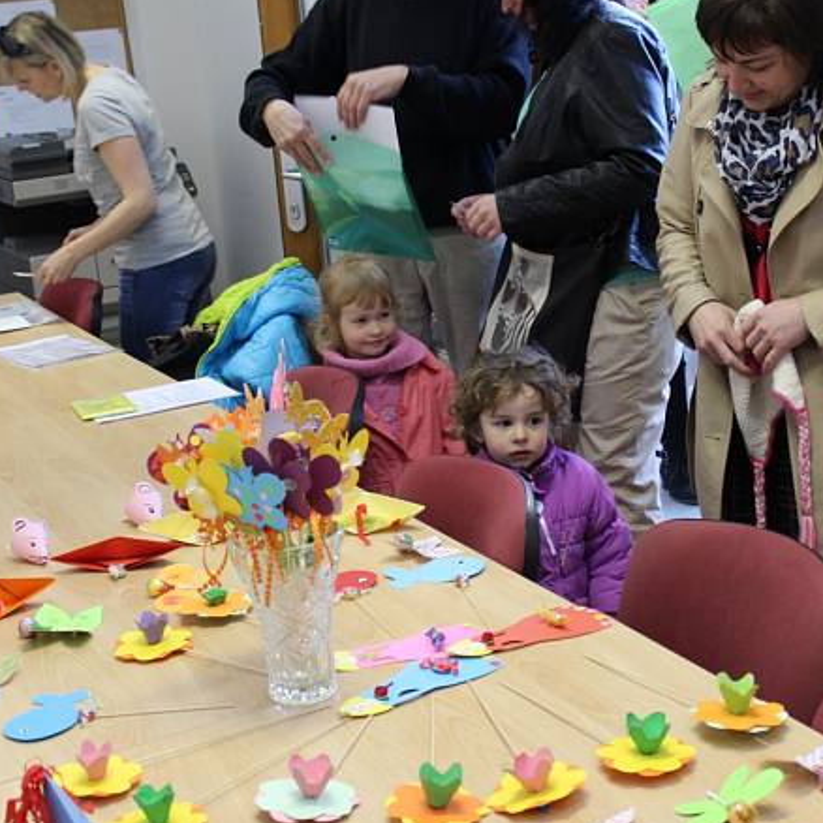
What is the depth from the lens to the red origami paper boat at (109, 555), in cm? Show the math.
Edges: (51, 559), (182, 546)
True size parallel to the image plane ≈ 19.7 cm
Size in pixels = sqrt((182 - 51)^2 + (559 - 546)^2) = 132 px
Focal length ≈ 1520 px
Distance = focal length * true size / size in pixels = 1520 * 19.7 / 132 = 226.8 cm
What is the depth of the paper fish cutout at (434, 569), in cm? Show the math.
Edges: (383, 575), (486, 566)
True size parallel to the image plane ≈ 14.7 cm
Size in pixels = sqrt((486 - 383)^2 + (575 - 566)^2) = 103 px
Distance = focal length * true size / size in pixels = 1520 * 14.7 / 103 = 216.9 cm
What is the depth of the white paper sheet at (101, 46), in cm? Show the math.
Edges: (74, 35), (124, 35)
True size parallel to the image plane ≈ 20.7 cm
Size in pixels = 124 - 74 = 50 px
Distance = focal length * true size / size in pixels = 1520 * 20.7 / 50 = 629.3 cm
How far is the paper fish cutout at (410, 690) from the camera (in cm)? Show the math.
Edges: (340, 713), (493, 658)
True size parallel to the image plane ≈ 19.3 cm
Size in pixels = sqrt((493 - 340)^2 + (713 - 658)^2) = 163 px
Distance = focal length * true size / size in pixels = 1520 * 19.3 / 163 = 180.0 cm
